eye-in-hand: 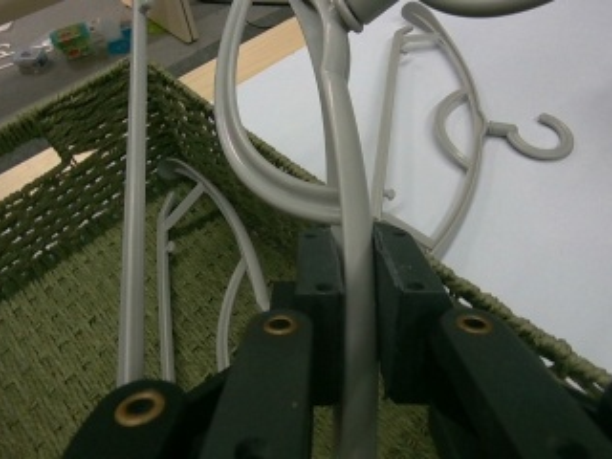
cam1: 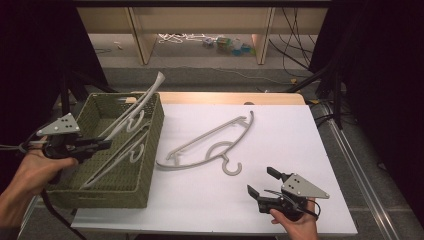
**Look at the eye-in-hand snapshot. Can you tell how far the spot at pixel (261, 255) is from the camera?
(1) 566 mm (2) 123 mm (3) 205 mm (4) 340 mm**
4

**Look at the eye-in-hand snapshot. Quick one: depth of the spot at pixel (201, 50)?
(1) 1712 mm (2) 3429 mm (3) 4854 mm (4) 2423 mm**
1

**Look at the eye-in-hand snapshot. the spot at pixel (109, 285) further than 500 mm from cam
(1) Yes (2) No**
2

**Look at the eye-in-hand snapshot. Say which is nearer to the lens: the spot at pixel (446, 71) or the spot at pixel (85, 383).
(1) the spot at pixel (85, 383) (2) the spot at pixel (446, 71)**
1

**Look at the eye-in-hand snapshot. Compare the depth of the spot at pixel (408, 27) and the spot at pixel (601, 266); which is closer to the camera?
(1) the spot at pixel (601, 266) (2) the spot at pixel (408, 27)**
1

